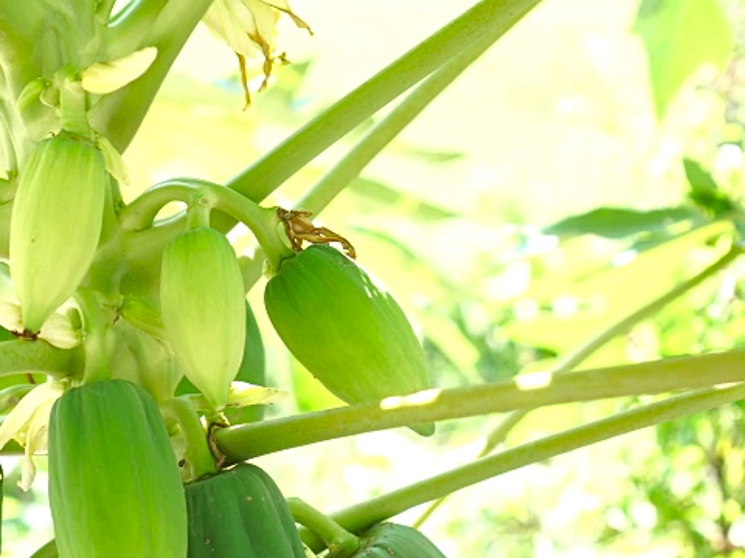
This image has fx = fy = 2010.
quick q: the elongated green fruit located at (56, 223) under 25 inches from the cam? Answer: No
Find the depth of the leaf located at (618, 222). Answer in inches. Just the number. Answer: 64.8
Please determine whether the fruit stem located at (213, 200) is closer to the camera than pixel (200, 93). Answer: Yes
Depth estimate for the yellow flower located at (22, 431), please. Answer in inches. Just the number. Answer: 46.7
Give the depth of pixel (312, 340) relative to the camera. Answer in inches. Just the number. Answer: 46.1
